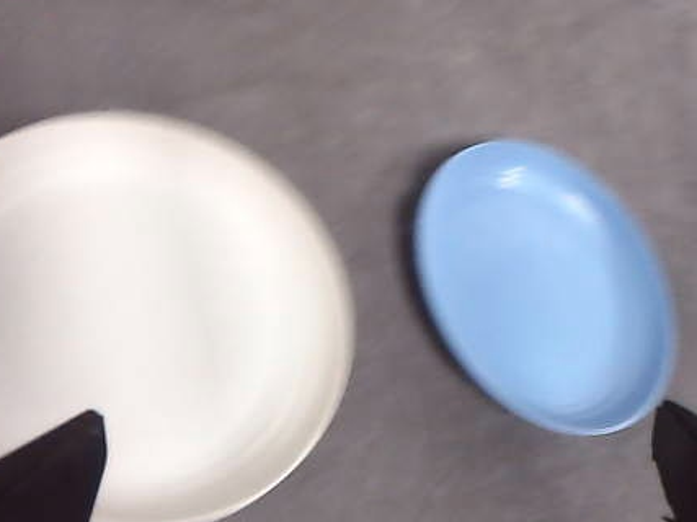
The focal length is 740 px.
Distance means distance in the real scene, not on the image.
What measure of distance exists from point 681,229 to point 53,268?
0.472m

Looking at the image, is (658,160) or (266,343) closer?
(266,343)

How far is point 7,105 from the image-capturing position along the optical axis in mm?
382

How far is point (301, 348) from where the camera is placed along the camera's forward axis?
1.296 ft

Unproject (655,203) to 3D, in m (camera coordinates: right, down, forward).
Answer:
(0.249, -0.047, 0.591)

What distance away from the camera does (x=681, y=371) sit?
0.527 metres

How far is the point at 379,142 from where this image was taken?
0.482m

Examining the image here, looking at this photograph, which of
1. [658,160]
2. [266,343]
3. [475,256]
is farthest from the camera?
[658,160]

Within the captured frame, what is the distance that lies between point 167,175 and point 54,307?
0.092 metres

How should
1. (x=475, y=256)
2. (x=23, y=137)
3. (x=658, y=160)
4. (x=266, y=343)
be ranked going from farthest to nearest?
(x=658, y=160) > (x=475, y=256) > (x=266, y=343) > (x=23, y=137)

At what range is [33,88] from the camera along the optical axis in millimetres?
391

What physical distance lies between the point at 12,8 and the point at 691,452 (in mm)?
408

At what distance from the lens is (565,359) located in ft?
1.549

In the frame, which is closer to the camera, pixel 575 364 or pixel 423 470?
pixel 423 470

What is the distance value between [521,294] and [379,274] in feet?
0.332

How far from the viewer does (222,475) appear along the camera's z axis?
352mm

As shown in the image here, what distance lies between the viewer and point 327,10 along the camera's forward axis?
1.663ft

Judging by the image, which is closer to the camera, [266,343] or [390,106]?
[266,343]

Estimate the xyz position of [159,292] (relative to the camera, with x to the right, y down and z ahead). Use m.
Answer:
(-0.095, 0.016, 0.378)

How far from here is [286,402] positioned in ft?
1.244

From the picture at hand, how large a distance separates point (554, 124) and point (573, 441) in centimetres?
24.7

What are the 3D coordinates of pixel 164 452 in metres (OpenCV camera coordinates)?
(-0.085, 0.089, 0.350)

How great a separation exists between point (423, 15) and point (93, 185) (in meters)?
0.288
